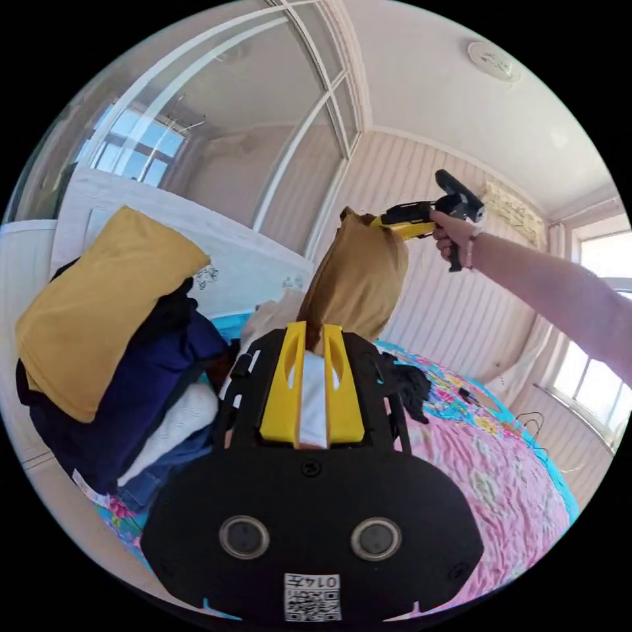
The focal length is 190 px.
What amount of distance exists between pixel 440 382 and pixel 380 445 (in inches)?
54.10

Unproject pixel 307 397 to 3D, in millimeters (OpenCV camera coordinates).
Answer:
(-16, 111, 261)

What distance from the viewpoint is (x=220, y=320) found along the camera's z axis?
0.747 metres

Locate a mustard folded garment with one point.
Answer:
(99, 309)

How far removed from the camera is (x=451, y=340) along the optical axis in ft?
5.093

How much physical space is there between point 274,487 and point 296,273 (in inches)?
60.21

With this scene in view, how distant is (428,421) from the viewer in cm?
57.6

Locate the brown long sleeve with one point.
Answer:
(355, 283)

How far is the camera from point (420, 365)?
1.348 metres

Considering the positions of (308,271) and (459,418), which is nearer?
(459,418)

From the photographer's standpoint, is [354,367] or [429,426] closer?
[354,367]

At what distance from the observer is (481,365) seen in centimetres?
146.7

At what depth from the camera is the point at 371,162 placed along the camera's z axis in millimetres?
1505

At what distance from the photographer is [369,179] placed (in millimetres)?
1551

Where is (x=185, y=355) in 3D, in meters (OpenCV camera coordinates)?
(-0.179, 0.044, 0.210)

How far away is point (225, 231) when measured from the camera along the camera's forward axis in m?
0.652

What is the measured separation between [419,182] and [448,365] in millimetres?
1895

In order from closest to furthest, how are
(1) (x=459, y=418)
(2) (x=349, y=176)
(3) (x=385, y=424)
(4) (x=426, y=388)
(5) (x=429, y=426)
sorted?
(3) (x=385, y=424), (5) (x=429, y=426), (1) (x=459, y=418), (4) (x=426, y=388), (2) (x=349, y=176)

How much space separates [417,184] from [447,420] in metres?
2.054
